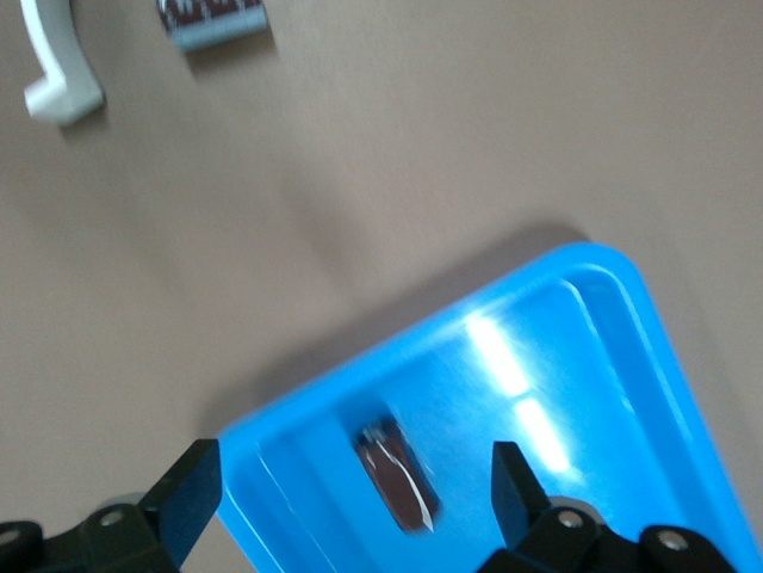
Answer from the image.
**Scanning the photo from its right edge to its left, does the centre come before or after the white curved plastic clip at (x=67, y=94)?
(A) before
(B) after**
(A)

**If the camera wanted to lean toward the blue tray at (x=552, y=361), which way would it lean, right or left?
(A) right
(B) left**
(A)

